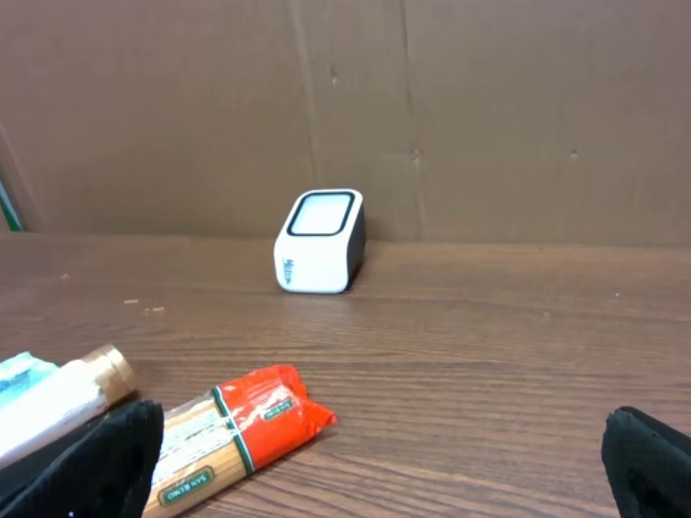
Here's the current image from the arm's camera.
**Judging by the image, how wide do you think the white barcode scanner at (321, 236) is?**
10.6 cm.

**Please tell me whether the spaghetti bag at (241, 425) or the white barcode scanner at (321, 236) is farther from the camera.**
The white barcode scanner.

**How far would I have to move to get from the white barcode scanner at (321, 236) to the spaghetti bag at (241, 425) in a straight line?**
26.3 cm.

